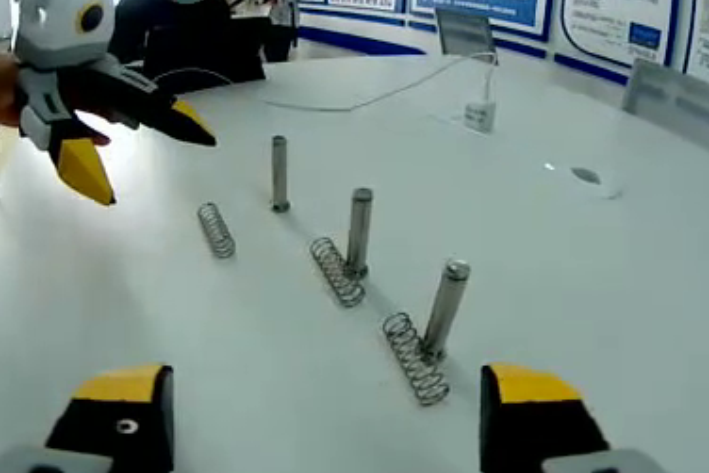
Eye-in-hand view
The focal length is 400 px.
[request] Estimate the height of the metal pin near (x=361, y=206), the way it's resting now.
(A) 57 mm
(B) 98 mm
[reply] (A) 57 mm
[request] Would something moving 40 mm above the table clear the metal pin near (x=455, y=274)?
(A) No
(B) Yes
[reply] (A) No
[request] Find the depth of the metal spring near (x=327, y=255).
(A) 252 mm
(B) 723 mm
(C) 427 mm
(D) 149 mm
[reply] (A) 252 mm
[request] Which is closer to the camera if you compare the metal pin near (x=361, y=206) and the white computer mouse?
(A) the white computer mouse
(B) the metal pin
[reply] (B) the metal pin
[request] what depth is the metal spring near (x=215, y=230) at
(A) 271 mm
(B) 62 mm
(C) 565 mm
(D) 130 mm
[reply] (A) 271 mm
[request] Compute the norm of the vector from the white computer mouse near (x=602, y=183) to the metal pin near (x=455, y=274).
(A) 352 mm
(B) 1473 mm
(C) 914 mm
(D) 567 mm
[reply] (A) 352 mm
